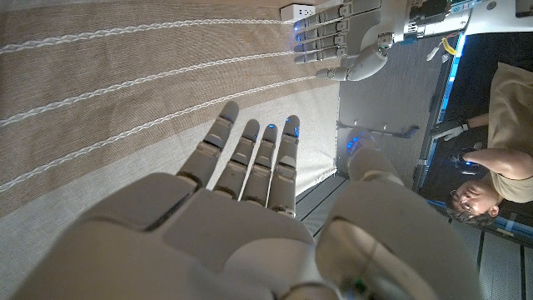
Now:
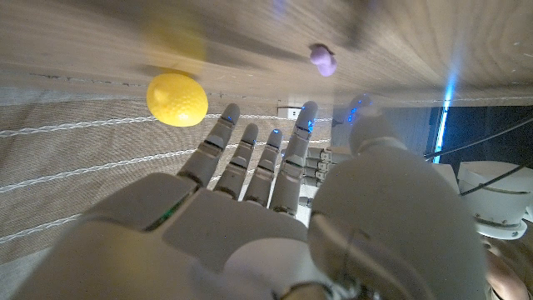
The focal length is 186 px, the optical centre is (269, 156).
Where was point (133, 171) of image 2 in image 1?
[140, 93]
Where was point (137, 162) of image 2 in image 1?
[142, 83]
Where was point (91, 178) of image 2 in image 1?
[100, 103]
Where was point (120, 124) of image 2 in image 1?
[110, 37]
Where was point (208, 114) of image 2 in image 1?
[204, 19]
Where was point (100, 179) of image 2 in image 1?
[109, 104]
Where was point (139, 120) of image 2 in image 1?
[130, 30]
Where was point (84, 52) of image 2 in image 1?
out of view
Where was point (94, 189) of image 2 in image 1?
[107, 115]
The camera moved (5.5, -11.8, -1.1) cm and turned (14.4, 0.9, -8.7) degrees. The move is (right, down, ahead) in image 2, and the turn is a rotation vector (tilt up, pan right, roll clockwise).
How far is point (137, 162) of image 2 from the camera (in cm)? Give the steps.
In image 1: (142, 83)
Lens distortion: small, but non-square pixels can throw off triangulation
Estimated depth ≈ 53.4 cm
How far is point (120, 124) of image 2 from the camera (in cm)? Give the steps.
In image 1: (110, 37)
Lens distortion: small, but non-square pixels can throw off triangulation
Estimated depth ≈ 49.9 cm
